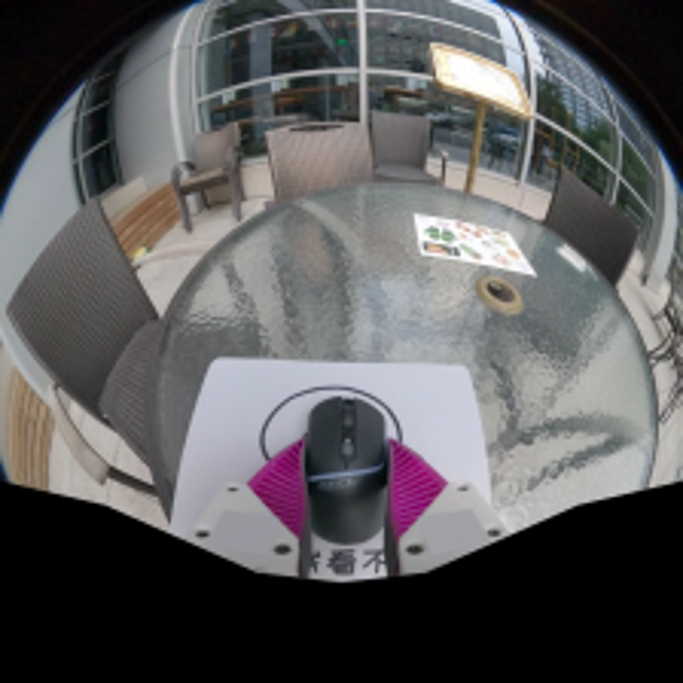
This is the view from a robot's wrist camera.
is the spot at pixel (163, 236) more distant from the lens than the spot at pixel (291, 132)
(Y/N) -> Y
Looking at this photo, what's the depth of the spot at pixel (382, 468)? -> around 13 cm
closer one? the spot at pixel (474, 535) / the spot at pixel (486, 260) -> the spot at pixel (474, 535)
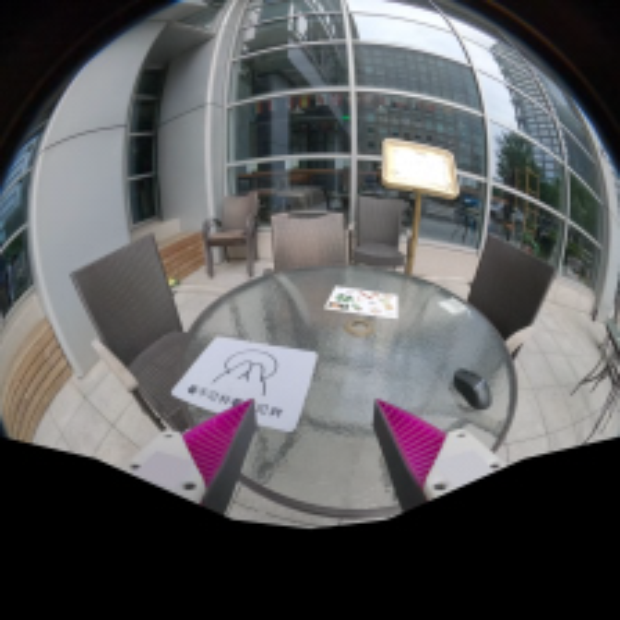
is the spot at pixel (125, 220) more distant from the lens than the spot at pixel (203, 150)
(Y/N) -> N
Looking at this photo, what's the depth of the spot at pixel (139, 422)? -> around 109 cm
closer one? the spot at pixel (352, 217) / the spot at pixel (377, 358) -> the spot at pixel (377, 358)
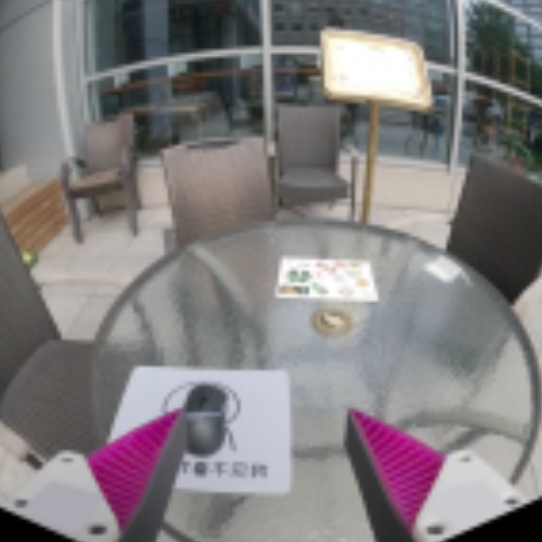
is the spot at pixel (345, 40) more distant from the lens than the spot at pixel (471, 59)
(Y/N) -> N
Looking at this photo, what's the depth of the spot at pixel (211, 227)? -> around 155 cm
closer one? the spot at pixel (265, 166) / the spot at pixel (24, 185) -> the spot at pixel (265, 166)
